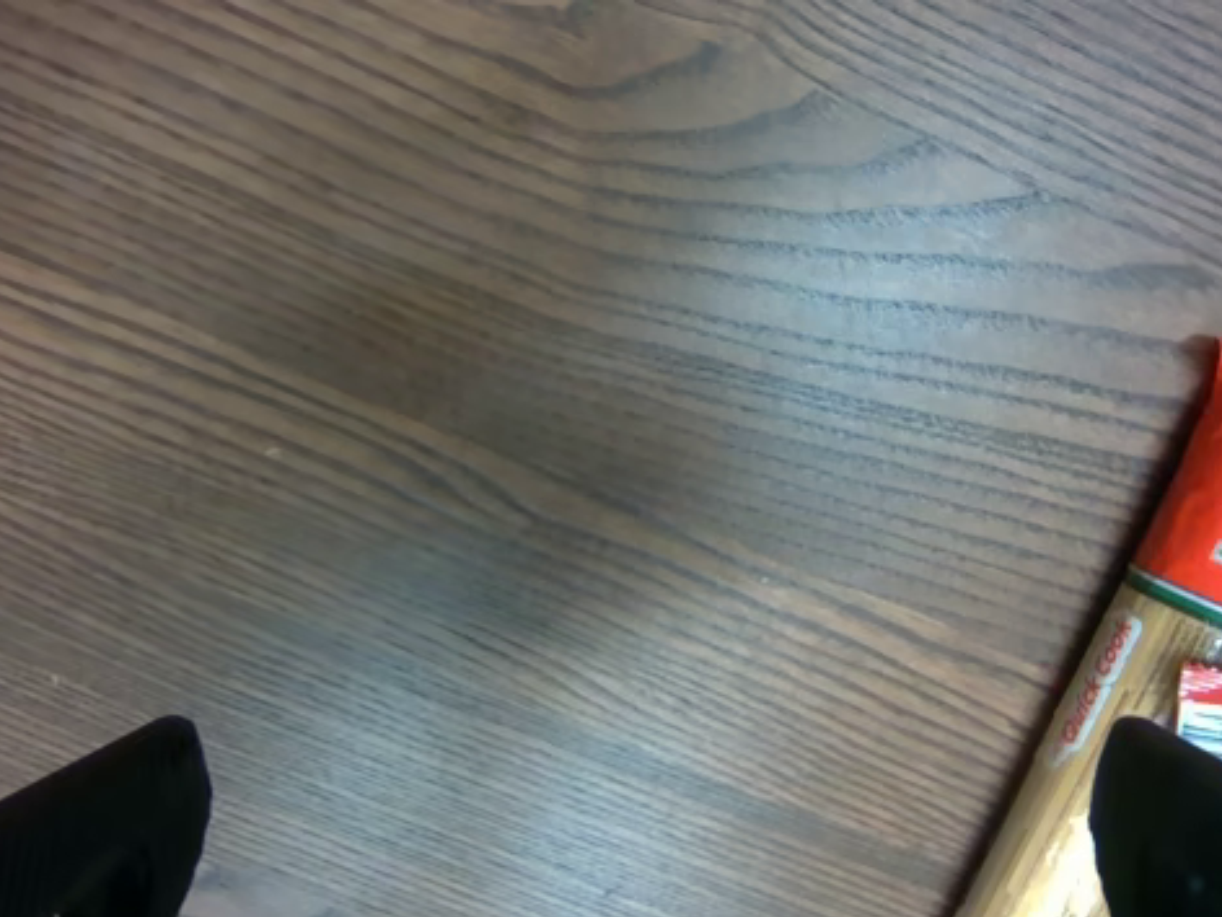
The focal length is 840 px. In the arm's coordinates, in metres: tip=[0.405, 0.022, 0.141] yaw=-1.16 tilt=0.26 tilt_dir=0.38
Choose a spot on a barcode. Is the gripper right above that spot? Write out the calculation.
Barcode: pixel (1218, 724)
Going straight down, the gripper lands at: (630, 487)
Gap right in the image ~ 0.151 m
Gap up in the image ~ -0.053 m
Image right, in the arm's axes = (cos(yaw), sin(yaw)) = (cos(-1.16), sin(-1.16)) = (0.399, -0.917)
Image up, in the arm's axes = (-sin(yaw), cos(yaw)) = (0.917, 0.399)
Move = gap right * image right + gap up * image up = 0.151 * (0.399, -0.917) + (-0.053) * (0.917, 0.399) = (0.012, -0.160) m
New position = tip + move = (0.405, 0.022) + (0.012, -0.160) = (0.417, -0.138) m
Length of the move = sqrt(0.012**2 + (-0.160)**2) = 0.160 m
Lined up (within 0.02 m)? 0.160 >= 0.02, so no
